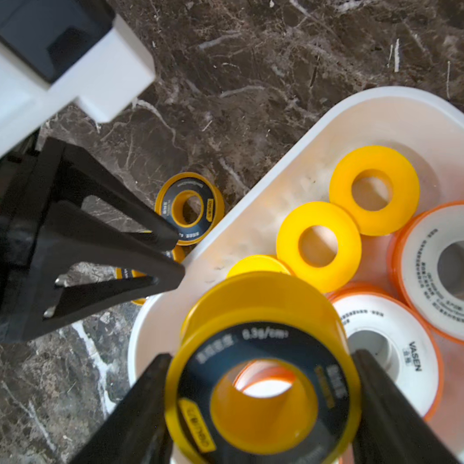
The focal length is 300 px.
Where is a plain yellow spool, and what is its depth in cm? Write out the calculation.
Location: (379, 162)
Edges: (350, 214), (407, 159)
Size in the image = √((407 − 350)² + (214 − 159)²) = 79 px
Actual size ≈ 5.1 cm
Depth = focal length × actual size / size in the image = 300 × 5.1 / 79 = 19.4 cm
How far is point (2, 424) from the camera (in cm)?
27.8
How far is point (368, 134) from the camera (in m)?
0.207
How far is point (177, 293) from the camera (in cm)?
19.4
